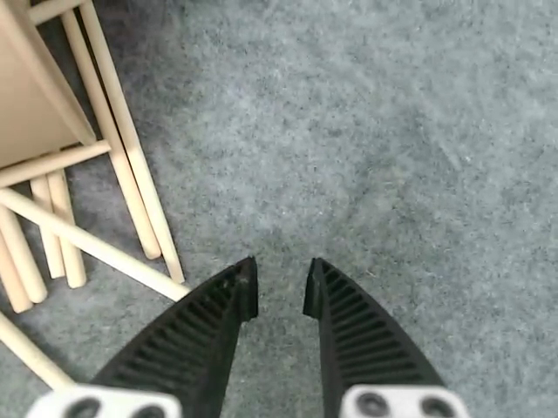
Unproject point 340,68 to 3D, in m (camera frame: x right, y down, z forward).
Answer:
(0.024, -0.065, 0.180)

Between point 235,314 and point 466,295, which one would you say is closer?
point 235,314

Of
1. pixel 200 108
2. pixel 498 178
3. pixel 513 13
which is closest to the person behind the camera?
pixel 200 108

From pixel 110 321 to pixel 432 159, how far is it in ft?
0.492

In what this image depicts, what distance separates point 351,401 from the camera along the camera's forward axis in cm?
7.3

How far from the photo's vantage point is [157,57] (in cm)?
16.2

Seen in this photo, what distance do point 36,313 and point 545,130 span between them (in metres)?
0.238

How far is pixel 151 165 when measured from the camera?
154 millimetres

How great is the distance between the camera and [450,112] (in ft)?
0.616

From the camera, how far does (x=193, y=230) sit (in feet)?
0.503

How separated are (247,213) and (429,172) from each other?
0.085m

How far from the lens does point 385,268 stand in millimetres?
166

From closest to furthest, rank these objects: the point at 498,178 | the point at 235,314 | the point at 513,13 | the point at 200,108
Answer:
1. the point at 235,314
2. the point at 200,108
3. the point at 498,178
4. the point at 513,13

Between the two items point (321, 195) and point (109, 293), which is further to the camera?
point (321, 195)

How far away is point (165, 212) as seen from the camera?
0.499ft

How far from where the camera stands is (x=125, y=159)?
0.492ft

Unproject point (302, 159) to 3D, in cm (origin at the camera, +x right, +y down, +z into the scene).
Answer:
(0.6, -2.1, 16.9)

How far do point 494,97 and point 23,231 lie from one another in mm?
213

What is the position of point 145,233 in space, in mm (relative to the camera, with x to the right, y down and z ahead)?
(-53, 9, 146)

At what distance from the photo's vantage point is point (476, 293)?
0.569ft

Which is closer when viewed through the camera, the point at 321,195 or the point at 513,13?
the point at 321,195

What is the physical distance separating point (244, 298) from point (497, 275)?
0.123m

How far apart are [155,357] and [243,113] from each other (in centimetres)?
11.0
